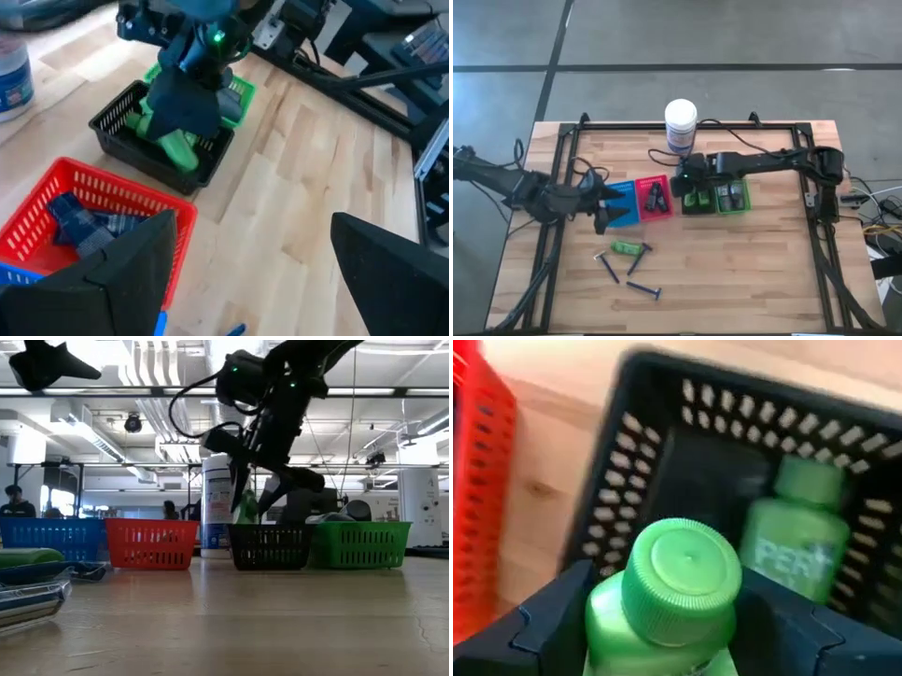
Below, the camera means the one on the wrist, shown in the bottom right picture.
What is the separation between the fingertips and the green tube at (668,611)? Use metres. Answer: About 0.031 m.
